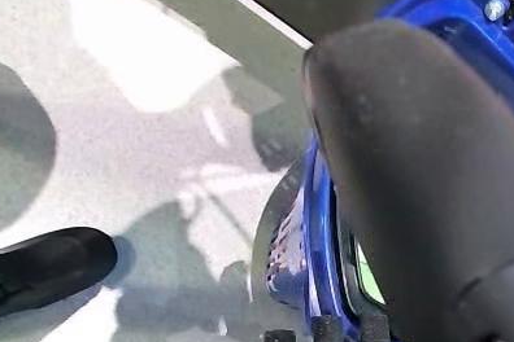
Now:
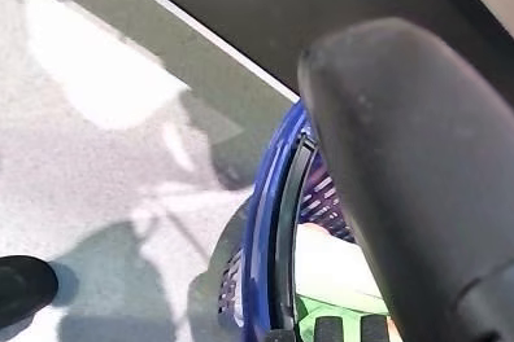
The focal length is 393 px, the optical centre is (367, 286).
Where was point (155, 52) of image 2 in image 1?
[196, 22]
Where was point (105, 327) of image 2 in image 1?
[162, 296]
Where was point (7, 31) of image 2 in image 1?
[56, 7]
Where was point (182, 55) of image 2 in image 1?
[222, 24]
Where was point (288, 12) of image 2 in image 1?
out of view
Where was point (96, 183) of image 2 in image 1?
[147, 156]
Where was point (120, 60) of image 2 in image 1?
[163, 32]
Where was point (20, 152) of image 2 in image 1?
[75, 126]
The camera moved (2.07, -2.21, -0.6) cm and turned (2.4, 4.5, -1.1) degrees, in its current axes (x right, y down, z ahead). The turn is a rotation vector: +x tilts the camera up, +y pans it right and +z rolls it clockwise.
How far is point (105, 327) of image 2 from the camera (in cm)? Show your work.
Match in image 1: (162, 296)
Lens distortion: small
Corrected for the turn = (162, 296) rotated by (-2.4, -4.5, 1.1) degrees = (120, 309)
Parallax in y = 309 - 327 = -18 px
Pixels from centre = 309 - 286 = 23 px
Depth = (focal length * move down - pixels from centre * move ahead) / parallax = (393 * (-2.21) - 23 * (-0.6)) / (-18) = (-868.53 - (-13.8)) / (-18) = -854.73 / (-18) = 47.5 cm
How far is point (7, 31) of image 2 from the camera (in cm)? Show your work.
Match in image 1: (56, 7)
Lens distortion: small
Corrected for the turn = (56, 7) rotated by (-2.4, -4.5, 1.1) degrees = (19, 7)
Parallax in y = 7 - 31 = -24 px
Pixels from centre = 7 - 286 = -279 px
Depth = (focal length * move down - pixels from centre * move ahead) / parallax = (393 * (-2.21) - (-279) * (-0.6)) / (-24) = (-868.53 - 167.4) / (-24) = -1035.93 / (-24) = 43.2 cm
